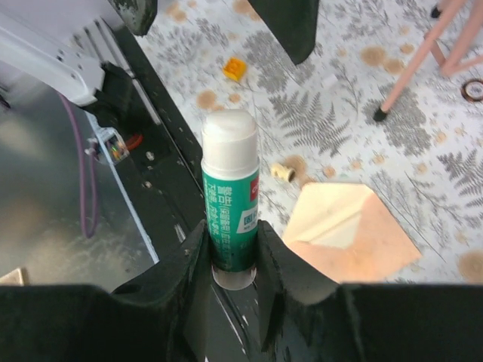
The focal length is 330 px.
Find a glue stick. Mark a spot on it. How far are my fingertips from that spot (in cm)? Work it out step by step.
Where the fingertips would meet: at (233, 224), depth ≈ 14.9 cm
Glue stick: at (229, 132), depth ≈ 9.5 cm
Forward = object depth - fingertip depth = 9.5 - 14.9 = -5.4 cm
Right of the fingertips ≈ -0.1 cm
Down from the fingertips ≈ -3.4 cm
Straight-line distance = sqrt(forward^2 + right^2 + down^2) = sqrt((-5.4)^2 + (-0.1)^2 + (-3.4)^2) = 6.4 cm
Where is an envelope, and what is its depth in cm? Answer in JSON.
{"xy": [344, 234], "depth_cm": 49.1}
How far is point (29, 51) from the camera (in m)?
0.410
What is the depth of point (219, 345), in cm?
49.4
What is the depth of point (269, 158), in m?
0.556
